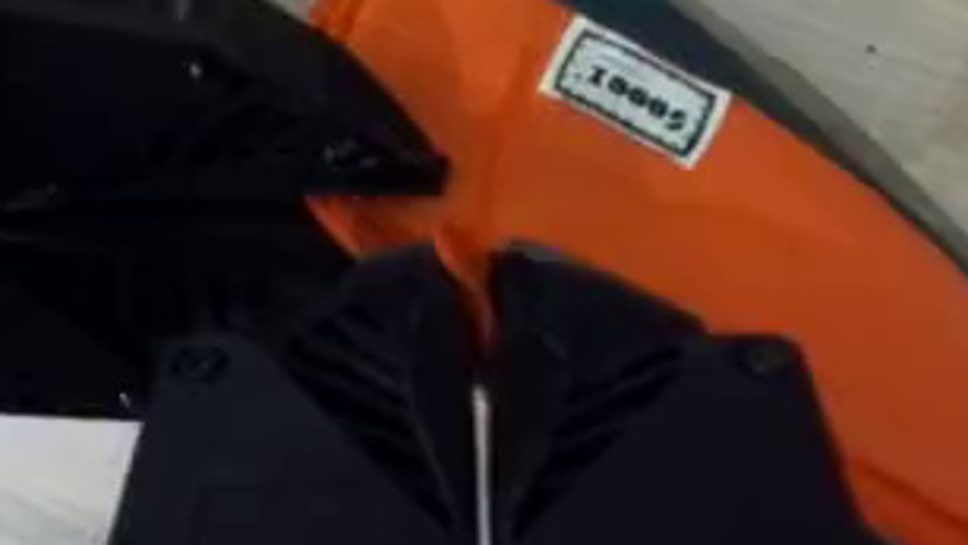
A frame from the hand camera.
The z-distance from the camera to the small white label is 24.1 cm.
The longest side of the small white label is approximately 3.7 cm.
